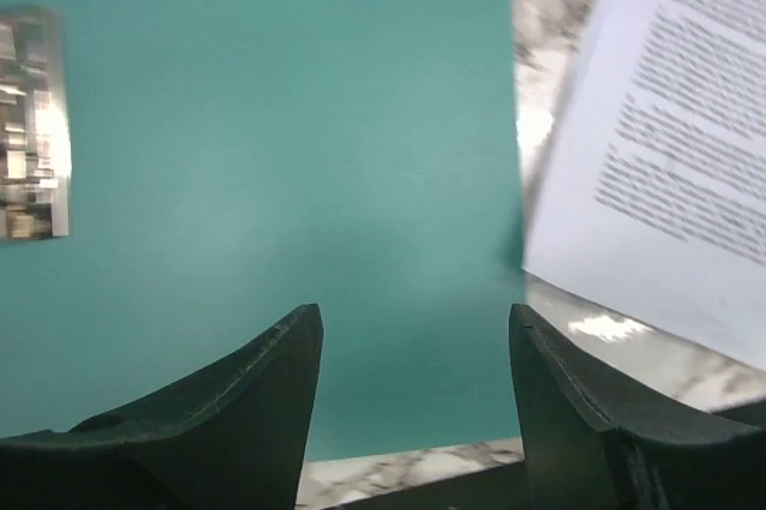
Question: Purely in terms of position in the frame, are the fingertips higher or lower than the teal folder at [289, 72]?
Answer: In the frame, the fingertips appear lower than the teal folder at [289, 72].

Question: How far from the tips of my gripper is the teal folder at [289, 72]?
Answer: 14.9 cm in a straight line.

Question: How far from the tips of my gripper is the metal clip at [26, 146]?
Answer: 19.7 cm in a straight line.

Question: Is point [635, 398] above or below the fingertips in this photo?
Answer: Point [635, 398] appears below the fingertips in the photo.

